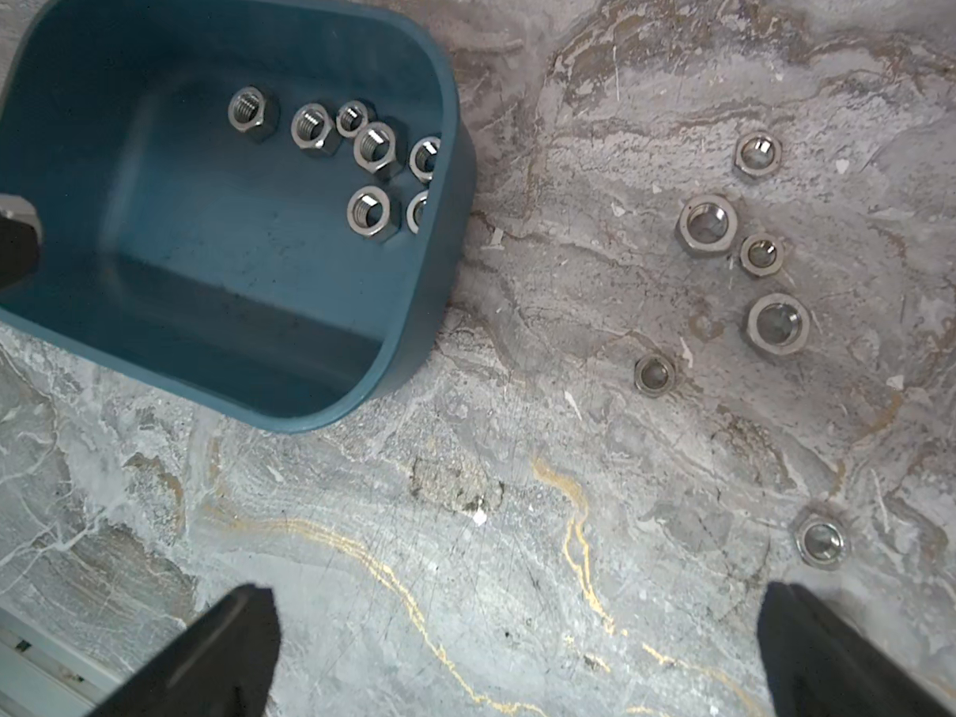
What three-part shift, in the hand's frame, reaches the small nut at [312, 130], in centimetres?
11.9 to the left, 3.9 up, 24.3 forward
Measure how far the teal storage box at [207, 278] is from the gripper's fingertips. (Unit: centimetres) Just the number.
28.1
